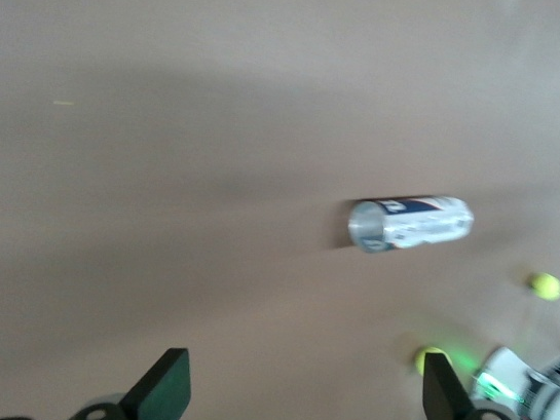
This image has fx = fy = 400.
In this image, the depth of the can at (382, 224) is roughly 56cm.
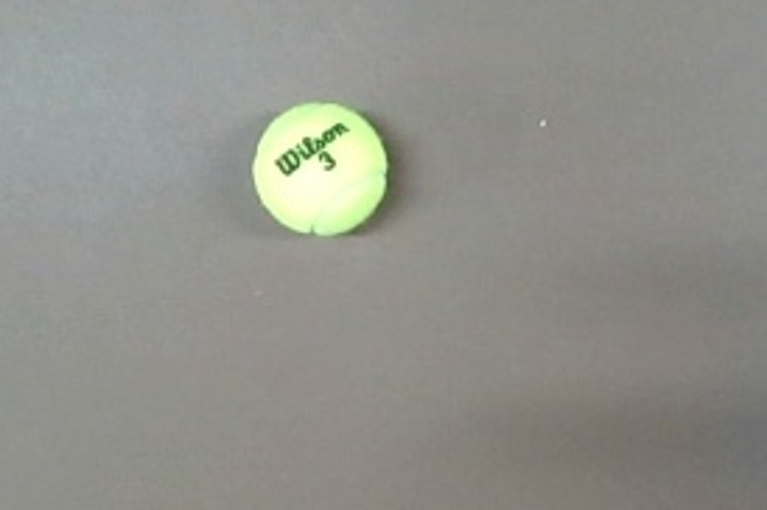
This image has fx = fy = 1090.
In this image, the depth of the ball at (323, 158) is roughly 54cm.
